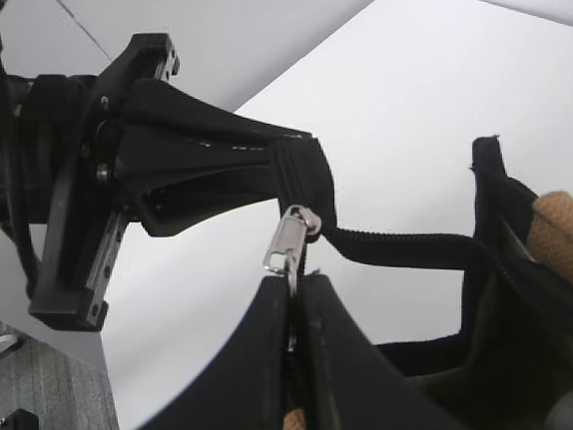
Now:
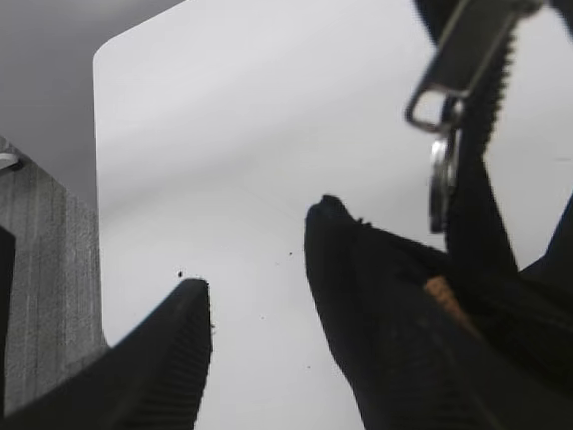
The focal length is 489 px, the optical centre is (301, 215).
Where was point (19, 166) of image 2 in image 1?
[19, 345]
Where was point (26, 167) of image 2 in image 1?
[26, 344]
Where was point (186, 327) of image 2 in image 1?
on the gripper
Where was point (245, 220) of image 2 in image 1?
hidden
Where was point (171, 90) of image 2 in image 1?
[158, 243]
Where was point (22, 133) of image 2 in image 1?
[25, 312]
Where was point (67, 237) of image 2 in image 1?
[77, 405]
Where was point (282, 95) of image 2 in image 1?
[255, 225]
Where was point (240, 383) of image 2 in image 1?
out of view
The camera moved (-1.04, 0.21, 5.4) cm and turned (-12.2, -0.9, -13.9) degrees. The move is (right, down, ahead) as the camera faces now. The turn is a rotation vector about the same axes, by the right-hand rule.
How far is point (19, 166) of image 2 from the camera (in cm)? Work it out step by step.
In image 1: (19, 345)
Lens distortion: small
Without the rotation = (19, 345) rotated by (12.2, 0.9, 13.9) degrees = (24, 170)
Disparity in x = 24 - 19 = 5 px, too small to triangulate
Estimated depth ≈ 181.5 cm
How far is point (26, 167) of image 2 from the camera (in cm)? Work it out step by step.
In image 1: (26, 344)
Lens distortion: small
Without the rotation = (26, 344) rotated by (12.2, 0.9, 13.9) degrees = (31, 171)
Disparity in x = 31 - 26 = 5 px, too small to triangulate
Estimated depth ≈ 179.6 cm
